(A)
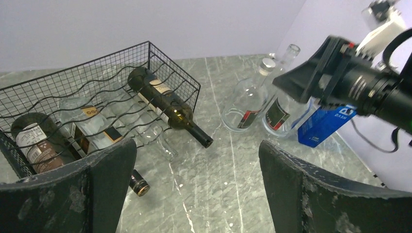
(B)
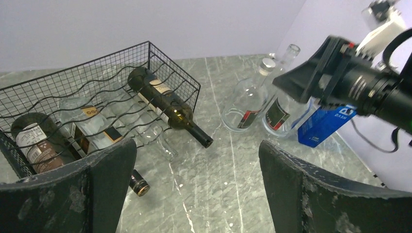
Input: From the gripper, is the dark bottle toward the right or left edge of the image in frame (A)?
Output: Left
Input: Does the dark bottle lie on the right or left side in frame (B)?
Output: Left
